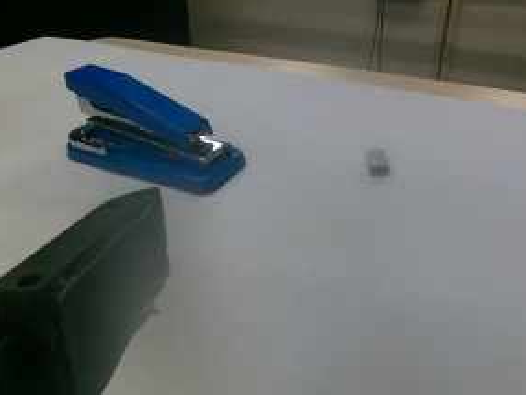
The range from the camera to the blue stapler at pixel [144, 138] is 0.274 m.
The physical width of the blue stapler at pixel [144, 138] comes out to 0.059 m.
